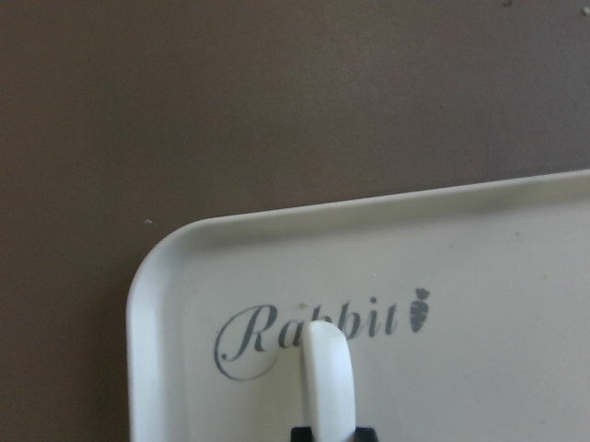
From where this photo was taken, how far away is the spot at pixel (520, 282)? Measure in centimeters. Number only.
17.3
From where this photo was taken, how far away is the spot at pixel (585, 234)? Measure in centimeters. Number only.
17.7
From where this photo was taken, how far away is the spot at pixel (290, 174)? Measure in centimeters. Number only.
18.7
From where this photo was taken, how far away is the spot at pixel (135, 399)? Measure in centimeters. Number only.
15.6
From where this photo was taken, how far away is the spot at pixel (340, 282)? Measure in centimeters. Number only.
17.4
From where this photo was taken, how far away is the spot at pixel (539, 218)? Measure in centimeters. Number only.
17.9
